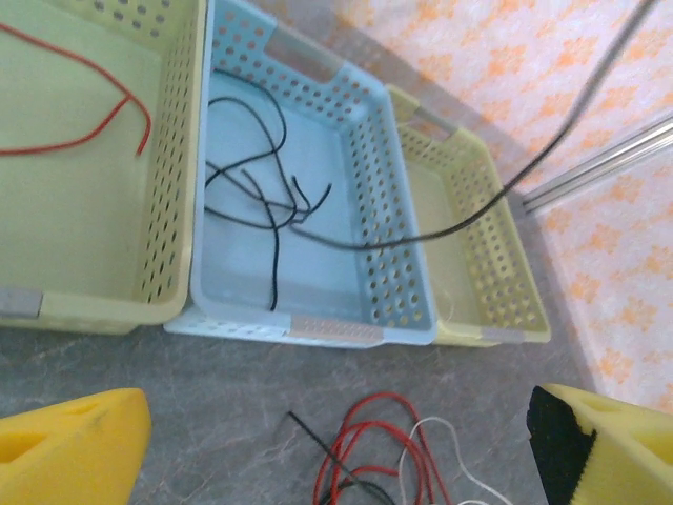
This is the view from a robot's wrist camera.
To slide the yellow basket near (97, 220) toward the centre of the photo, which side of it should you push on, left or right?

Left

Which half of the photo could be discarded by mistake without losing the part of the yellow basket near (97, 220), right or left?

Right

